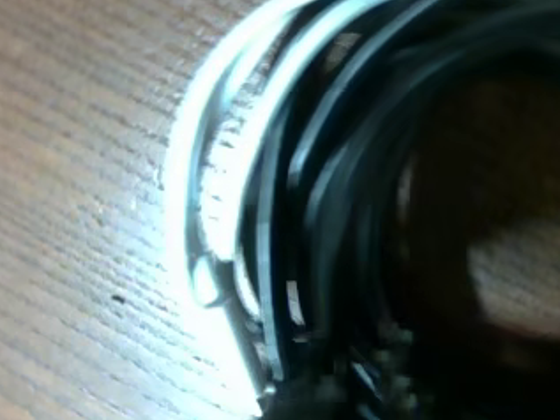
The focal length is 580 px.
Does pixel (357, 140) fall at a range of less than 20 cm from the camera? yes
Compared with pixel (541, 52), is pixel (555, 309) farther from the camera? yes
Is pixel (331, 253) more than 6 cm from where the picture was taken? yes
